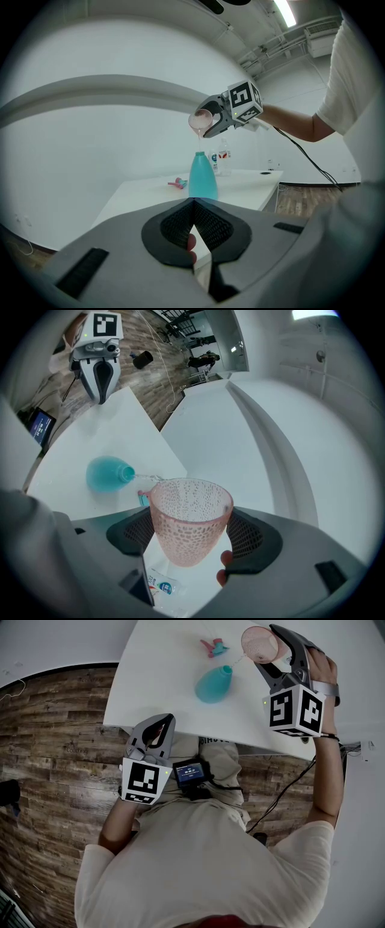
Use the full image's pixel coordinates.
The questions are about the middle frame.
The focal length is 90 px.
(1) Is the gap between the camera and the cup at pixel 189,515 smaller than 20 centimetres? Write 1 for yes and 0 for no.
Solution: 1
(2) Compare the spot at 169,499 with the bottle at pixel 107,474: which one is closer to the camera?
Solution: The spot at 169,499.
(3) Where along the depth axis is the spot at 218,453, counting from the camera?
Solution: Around 77.4 centimetres.
(4) What's the depth of the spot at 195,380 in this frame?
Solution: Around 331.7 centimetres.
(5) Which object lies further away from the lens, the spot at 199,469 or the spot at 190,426?
Solution: The spot at 190,426.
(6) Given the spot at 207,397 and the spot at 217,459, return the one farther from the camera.
Solution: The spot at 207,397.
